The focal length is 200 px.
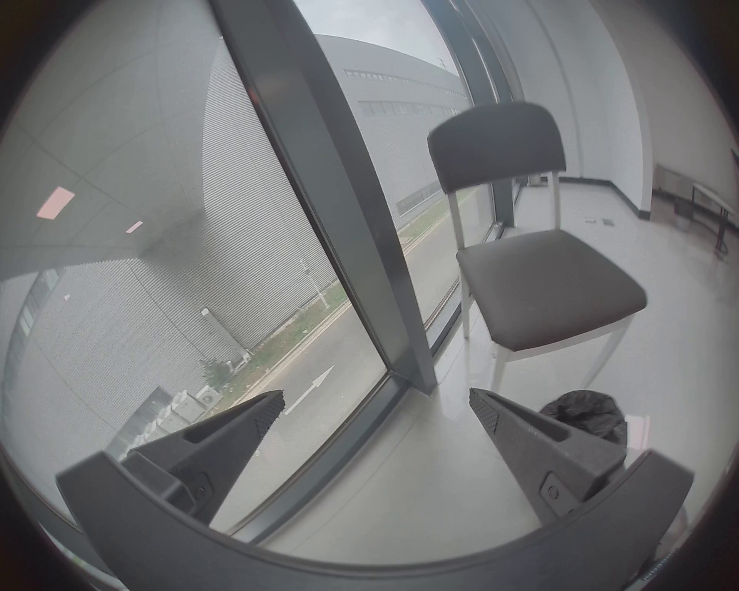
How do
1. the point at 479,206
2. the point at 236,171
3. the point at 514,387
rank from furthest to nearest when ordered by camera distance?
the point at 479,206, the point at 514,387, the point at 236,171

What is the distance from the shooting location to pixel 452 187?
45.9 centimetres

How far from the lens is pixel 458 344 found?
0.762m

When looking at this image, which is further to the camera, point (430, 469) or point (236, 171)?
point (430, 469)

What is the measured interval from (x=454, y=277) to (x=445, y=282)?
9.1 centimetres

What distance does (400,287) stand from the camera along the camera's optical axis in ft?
1.397

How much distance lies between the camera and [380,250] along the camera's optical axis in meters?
0.370

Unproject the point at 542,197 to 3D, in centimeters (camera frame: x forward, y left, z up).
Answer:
(150.9, -176.3, 101.1)

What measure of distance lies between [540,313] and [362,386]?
56.9 centimetres

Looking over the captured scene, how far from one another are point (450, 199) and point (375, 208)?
29.0 cm

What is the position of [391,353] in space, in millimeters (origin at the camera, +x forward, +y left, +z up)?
(615, -68, -181)

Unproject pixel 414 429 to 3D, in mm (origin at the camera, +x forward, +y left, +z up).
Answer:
(569, -147, -438)

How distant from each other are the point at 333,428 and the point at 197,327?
1.712 ft

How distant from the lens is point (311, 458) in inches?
20.38

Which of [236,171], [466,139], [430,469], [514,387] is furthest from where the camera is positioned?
[514,387]

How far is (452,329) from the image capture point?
829 millimetres

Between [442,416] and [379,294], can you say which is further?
[442,416]

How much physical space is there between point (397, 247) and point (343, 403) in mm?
519

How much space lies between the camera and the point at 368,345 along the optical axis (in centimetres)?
63.5

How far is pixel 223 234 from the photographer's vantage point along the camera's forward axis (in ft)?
1.041

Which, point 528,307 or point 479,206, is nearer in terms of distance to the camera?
point 528,307

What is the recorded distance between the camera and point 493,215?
4.387ft

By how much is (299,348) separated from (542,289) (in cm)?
53.3
